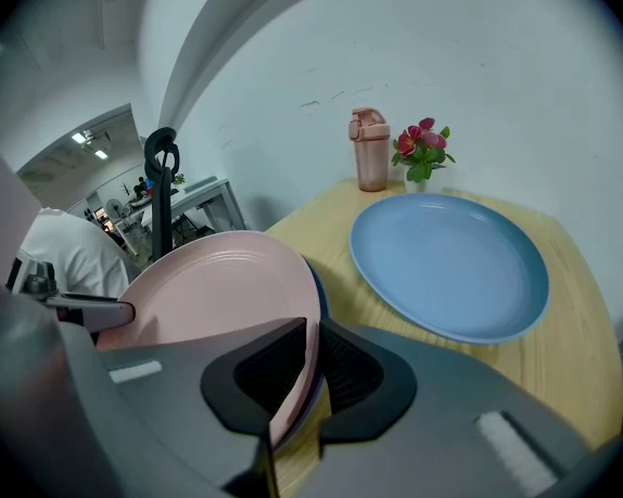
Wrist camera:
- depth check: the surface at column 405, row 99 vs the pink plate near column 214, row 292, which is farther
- I think the surface at column 405, row 99.
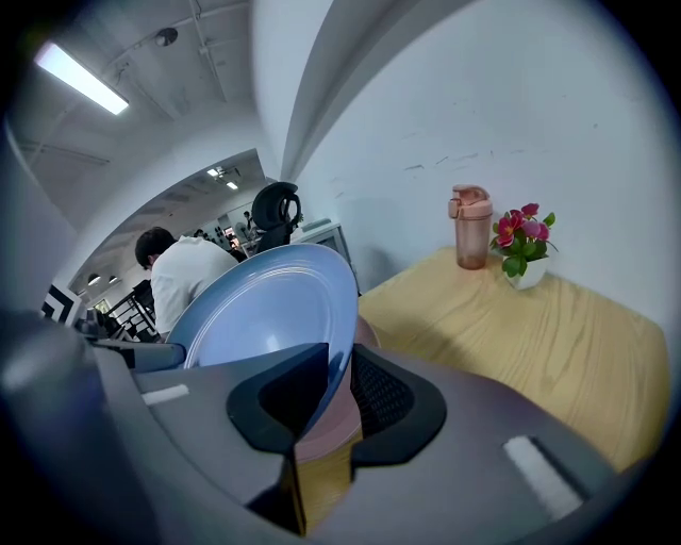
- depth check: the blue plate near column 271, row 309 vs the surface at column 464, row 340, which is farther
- I think the surface at column 464, row 340.
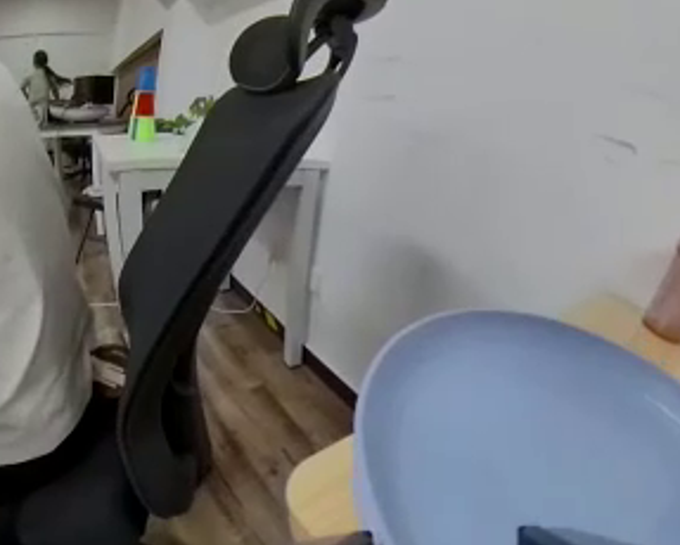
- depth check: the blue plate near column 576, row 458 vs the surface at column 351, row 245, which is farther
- I think the surface at column 351, row 245.
